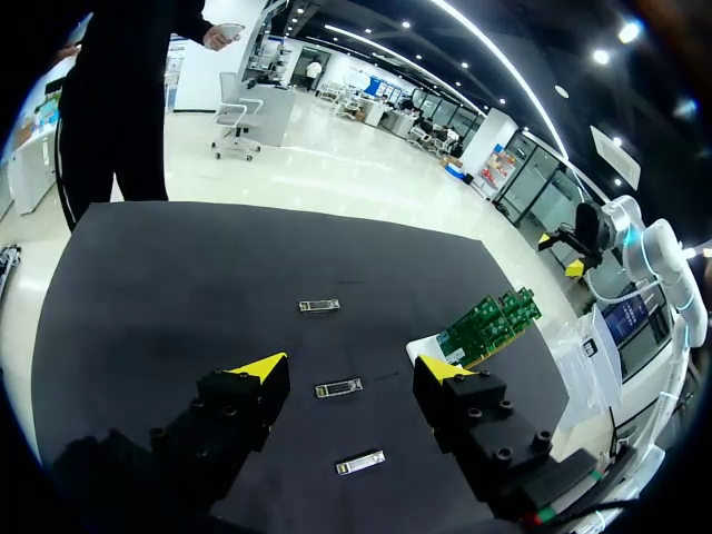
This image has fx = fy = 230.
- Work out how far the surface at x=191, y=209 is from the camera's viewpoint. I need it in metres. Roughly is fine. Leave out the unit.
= 0.3
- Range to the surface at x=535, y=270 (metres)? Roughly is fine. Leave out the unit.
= 3.4
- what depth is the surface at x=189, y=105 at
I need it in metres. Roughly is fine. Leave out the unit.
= 2.3
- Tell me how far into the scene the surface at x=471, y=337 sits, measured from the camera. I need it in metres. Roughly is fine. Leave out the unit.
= 0.3
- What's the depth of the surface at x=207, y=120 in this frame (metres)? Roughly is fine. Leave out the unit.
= 2.4
